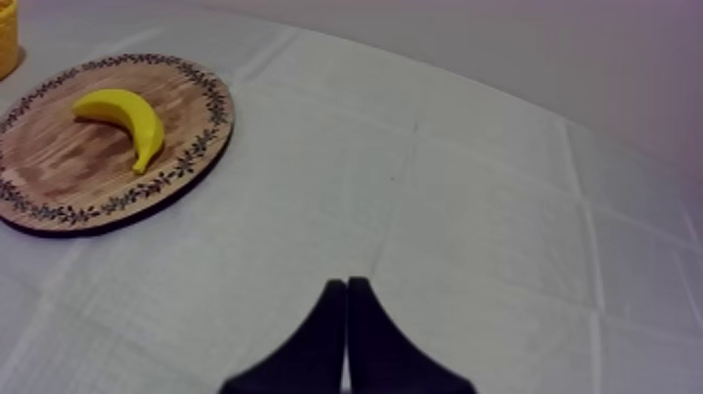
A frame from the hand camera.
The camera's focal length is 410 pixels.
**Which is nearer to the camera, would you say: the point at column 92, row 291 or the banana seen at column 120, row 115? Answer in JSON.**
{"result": "point at column 92, row 291"}

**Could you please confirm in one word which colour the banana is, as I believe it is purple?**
Yellow

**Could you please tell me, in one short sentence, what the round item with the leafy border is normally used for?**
It is normally used for serving or displaying food.

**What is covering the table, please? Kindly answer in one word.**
Tablecloth

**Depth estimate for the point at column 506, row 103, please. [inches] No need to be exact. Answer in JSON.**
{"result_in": 23}

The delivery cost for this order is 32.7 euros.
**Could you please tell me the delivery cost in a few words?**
32.7 euros

